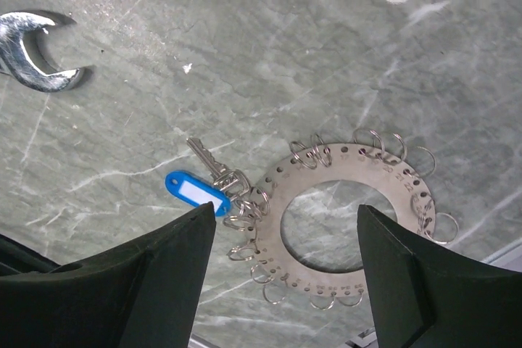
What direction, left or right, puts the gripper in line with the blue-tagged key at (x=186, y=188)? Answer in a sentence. The blue-tagged key at (x=186, y=188) lies to the gripper's left.
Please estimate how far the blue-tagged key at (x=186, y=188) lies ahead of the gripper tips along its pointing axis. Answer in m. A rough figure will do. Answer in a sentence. The approach-axis offset between the TCP and the blue-tagged key at (x=186, y=188) is 0.05 metres.
